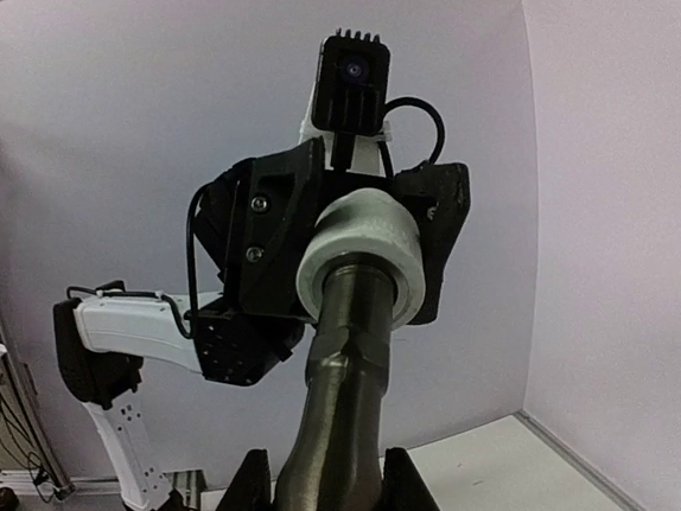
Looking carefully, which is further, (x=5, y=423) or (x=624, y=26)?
(x=5, y=423)

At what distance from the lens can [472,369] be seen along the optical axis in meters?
0.813

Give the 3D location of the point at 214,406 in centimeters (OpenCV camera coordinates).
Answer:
(-22.7, 27.2, 67.9)

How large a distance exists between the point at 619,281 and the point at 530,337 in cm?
29.6

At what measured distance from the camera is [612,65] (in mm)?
519

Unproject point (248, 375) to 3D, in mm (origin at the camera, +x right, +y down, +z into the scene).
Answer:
(-66, 86, 280)

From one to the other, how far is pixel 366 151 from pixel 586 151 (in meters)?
0.610

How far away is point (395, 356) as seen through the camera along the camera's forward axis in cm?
75.6

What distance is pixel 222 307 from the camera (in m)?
0.291

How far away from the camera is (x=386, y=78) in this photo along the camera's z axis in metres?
0.195

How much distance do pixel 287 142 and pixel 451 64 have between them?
332mm

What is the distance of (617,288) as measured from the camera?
59.5cm

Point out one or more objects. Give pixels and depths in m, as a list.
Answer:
- white fitting [361,259]: 0.127 m
- black faucet [343,401]: 0.081 m

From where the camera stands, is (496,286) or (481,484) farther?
(496,286)

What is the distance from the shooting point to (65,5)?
1.566ft

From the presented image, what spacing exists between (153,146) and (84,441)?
0.579 m

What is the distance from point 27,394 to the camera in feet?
1.892

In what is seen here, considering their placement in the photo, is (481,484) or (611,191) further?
(481,484)
